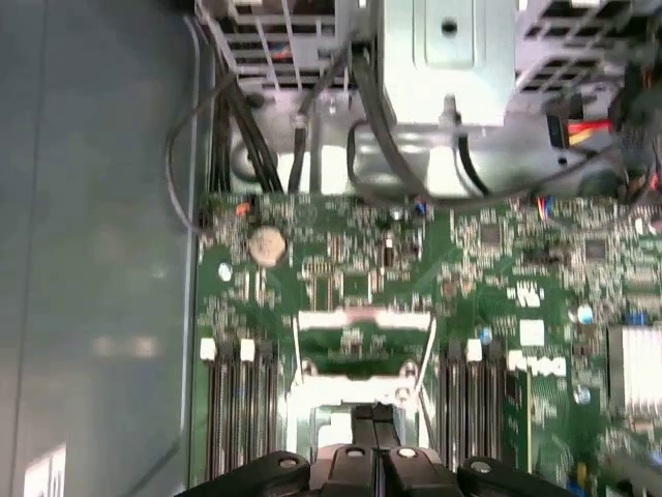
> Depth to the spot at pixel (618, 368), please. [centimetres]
21.4 centimetres
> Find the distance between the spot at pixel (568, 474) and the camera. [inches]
8.5 inches
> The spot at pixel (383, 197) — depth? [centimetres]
23.0 centimetres
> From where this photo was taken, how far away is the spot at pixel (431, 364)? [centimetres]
22.1 centimetres
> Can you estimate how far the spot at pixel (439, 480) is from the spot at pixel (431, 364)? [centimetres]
12.6 centimetres
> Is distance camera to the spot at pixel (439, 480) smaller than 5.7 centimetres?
no
